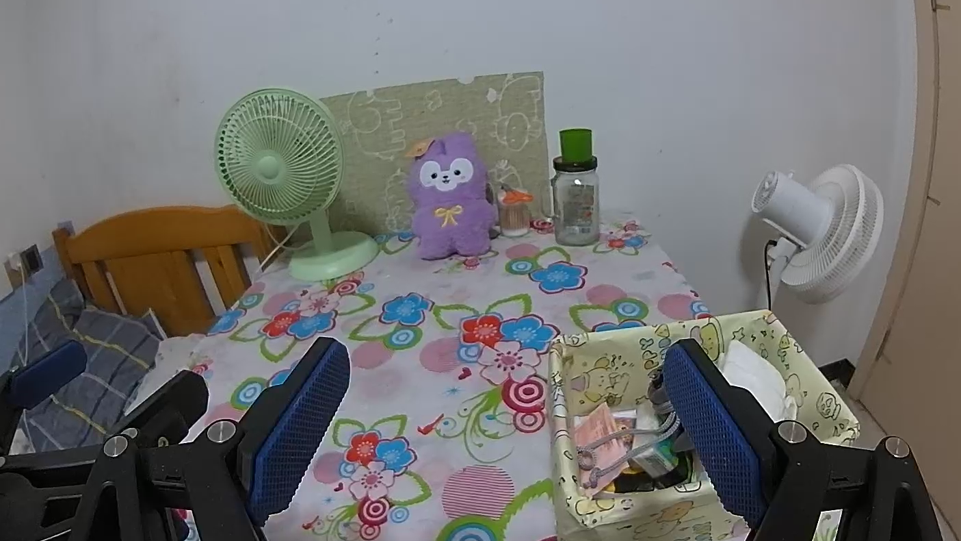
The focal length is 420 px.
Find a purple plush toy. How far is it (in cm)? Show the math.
Pixel: (449, 196)
Edges: (412, 198), (486, 194)
Size in the image = √((486 − 412)² + (198 − 194)²) = 74 px
True size ≈ 12.6 cm
Depth = focal length × true size ÷ size in the image = 420 × 12.6 ÷ 74 = 71.5 cm
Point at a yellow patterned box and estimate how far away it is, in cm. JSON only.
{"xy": [653, 525], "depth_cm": 17.9}
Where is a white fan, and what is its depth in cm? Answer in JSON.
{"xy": [821, 231], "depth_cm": 63.7}
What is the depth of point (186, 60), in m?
0.668
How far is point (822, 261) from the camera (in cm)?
61.1
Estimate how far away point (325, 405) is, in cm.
9.3
